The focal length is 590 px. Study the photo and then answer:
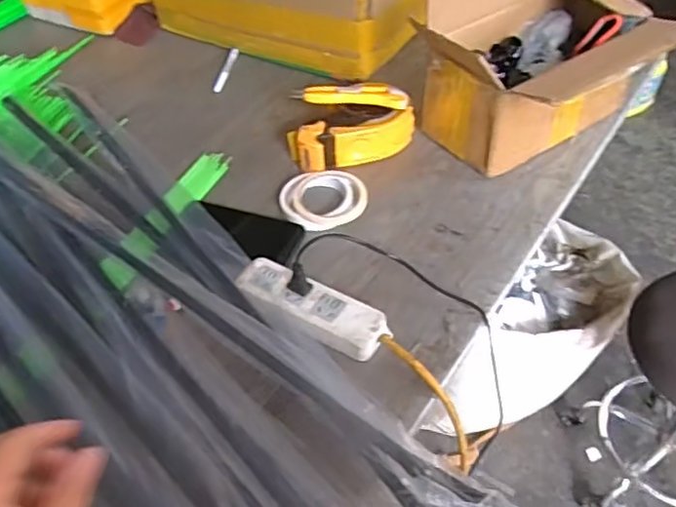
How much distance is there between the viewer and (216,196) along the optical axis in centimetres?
78.8

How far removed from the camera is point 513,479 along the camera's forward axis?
1.263 metres

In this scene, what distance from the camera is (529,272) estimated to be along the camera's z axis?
118.2 centimetres

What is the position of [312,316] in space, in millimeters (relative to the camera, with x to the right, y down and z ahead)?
(-26, 65, 617)

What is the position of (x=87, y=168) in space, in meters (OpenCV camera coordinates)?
(-0.350, -0.119, 0.820)

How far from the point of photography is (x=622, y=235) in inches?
65.38

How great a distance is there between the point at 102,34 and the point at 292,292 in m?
0.727

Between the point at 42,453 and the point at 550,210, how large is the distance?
0.615 m

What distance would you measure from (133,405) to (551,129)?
595 mm

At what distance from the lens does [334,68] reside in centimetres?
92.7

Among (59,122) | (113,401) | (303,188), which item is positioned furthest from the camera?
(59,122)

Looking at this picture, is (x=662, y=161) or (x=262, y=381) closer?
(x=262, y=381)

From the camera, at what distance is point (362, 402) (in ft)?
1.812

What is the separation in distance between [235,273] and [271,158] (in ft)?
0.778

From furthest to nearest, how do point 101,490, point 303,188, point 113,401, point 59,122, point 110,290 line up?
point 59,122, point 303,188, point 110,290, point 113,401, point 101,490

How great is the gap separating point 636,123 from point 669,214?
430mm

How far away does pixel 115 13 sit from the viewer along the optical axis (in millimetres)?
1057

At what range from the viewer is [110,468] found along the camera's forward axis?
507 mm

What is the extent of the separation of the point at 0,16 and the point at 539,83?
106.0 cm

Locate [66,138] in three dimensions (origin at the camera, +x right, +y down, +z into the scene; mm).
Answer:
(-402, -170, 872)

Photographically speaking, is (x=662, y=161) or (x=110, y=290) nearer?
(x=110, y=290)

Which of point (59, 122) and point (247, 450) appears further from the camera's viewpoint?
point (59, 122)

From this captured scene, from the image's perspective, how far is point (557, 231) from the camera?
121.9cm
